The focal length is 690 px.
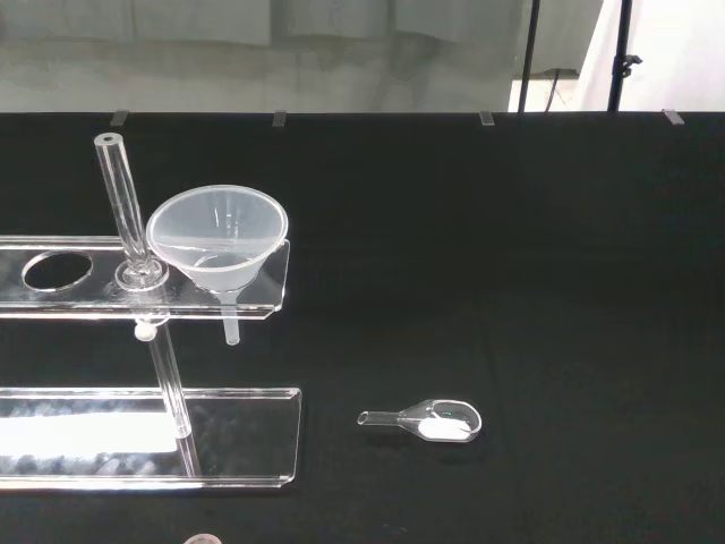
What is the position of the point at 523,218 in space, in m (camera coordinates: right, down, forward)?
(0.194, -0.068, 0.851)

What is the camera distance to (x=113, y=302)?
45.7 cm

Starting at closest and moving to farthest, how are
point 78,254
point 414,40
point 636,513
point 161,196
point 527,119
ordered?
point 78,254 → point 636,513 → point 161,196 → point 527,119 → point 414,40

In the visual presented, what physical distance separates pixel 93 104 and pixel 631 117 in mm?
869

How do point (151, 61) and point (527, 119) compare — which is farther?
point (151, 61)

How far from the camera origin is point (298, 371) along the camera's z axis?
0.654 meters

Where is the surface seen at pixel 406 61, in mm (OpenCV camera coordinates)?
(67, -351, 1150)

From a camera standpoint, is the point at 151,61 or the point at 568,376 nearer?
the point at 568,376

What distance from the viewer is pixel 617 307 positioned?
2.399 feet

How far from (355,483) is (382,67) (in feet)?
2.567

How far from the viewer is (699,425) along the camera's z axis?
616 mm

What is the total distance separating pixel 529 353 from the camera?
2.227 feet

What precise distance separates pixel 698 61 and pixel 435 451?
0.981m

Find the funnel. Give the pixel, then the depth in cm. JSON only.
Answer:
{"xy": [218, 238], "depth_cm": 49.2}

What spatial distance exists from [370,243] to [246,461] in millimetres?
319

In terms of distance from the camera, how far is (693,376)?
66.0cm

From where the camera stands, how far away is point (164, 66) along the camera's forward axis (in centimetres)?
113.4

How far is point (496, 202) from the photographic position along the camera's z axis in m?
0.878
